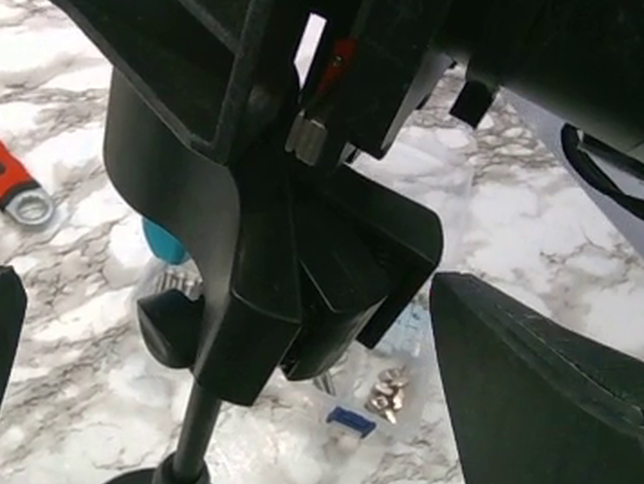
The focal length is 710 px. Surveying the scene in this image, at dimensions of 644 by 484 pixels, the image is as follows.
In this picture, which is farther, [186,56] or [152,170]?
[152,170]

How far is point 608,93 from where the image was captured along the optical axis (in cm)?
10.6

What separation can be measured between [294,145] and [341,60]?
1.7 cm

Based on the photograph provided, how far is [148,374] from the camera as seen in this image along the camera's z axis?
457 millimetres

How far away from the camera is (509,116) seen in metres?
0.691

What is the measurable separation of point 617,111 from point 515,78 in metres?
0.016

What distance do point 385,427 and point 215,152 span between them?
388 millimetres

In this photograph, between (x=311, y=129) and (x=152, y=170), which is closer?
(x=311, y=129)

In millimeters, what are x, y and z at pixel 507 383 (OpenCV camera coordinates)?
(28, 21, 111)

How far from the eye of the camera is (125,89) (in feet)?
0.565

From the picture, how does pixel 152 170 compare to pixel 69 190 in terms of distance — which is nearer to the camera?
pixel 152 170

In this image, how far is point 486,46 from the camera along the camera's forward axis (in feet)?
0.361

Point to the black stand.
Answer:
(193, 421)

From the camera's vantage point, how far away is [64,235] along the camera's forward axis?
0.491 m

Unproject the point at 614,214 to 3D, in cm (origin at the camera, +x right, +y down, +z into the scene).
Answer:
(26.3, -2.6, 66.1)

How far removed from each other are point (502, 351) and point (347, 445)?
1.244 feet

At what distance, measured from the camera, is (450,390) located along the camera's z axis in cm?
14.1

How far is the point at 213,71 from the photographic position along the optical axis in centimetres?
13.2
